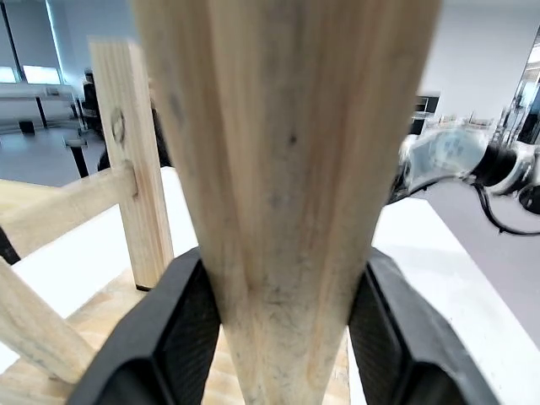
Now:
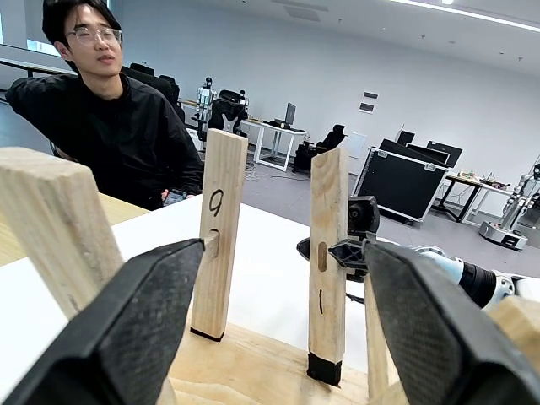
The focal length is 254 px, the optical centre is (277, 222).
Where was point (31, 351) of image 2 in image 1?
out of view
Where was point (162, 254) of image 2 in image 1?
on the gripper
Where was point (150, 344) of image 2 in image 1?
on the gripper
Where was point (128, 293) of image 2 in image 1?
on the gripper
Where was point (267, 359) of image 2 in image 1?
hidden
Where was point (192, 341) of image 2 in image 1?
[140, 296]
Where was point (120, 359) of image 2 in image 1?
on the gripper
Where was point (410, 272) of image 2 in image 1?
on the gripper
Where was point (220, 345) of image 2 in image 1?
hidden
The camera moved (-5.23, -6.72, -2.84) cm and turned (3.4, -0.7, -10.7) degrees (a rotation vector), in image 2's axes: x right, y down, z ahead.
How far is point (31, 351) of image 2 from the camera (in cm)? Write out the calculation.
Same point in image 1: out of view, so can't triangulate
Depth: about 25.6 cm
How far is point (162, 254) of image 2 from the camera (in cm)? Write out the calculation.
Same point in image 1: it moves with the camera, so can't triangulate
Depth: about 7.4 cm
